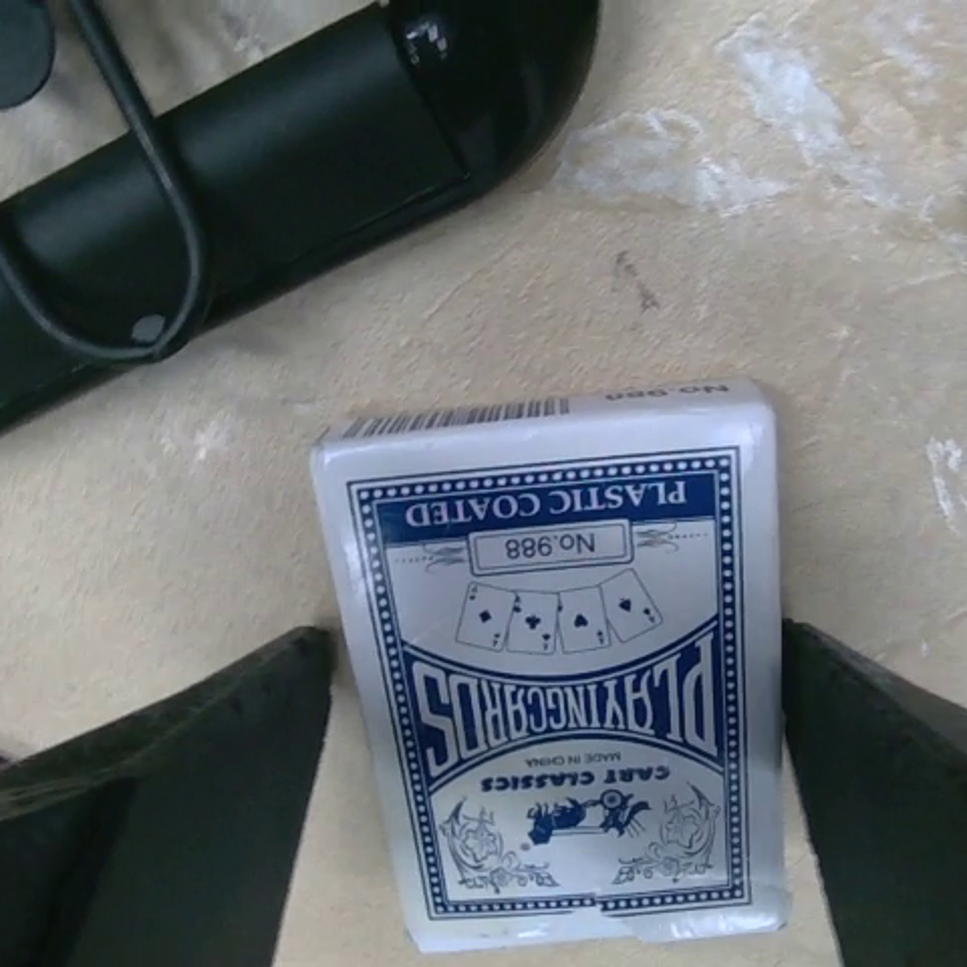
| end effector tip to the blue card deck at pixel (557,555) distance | 3 cm |
